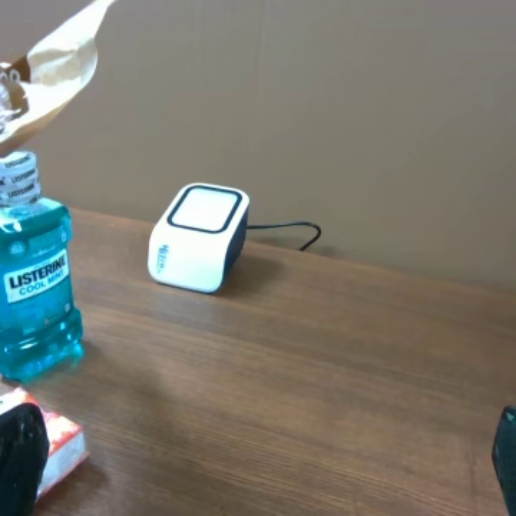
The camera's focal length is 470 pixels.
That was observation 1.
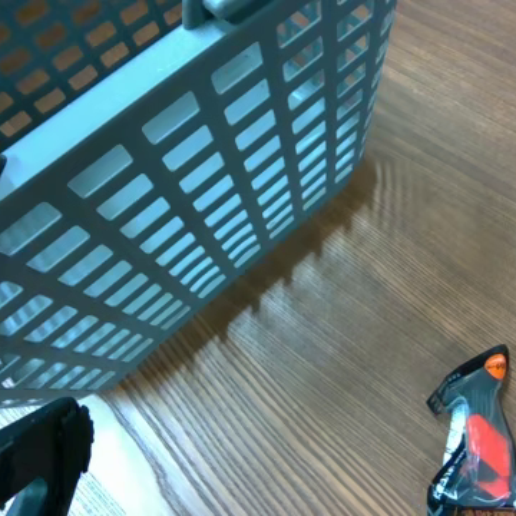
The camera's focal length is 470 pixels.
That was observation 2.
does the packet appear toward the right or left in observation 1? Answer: Left
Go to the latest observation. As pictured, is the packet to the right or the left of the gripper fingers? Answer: Right
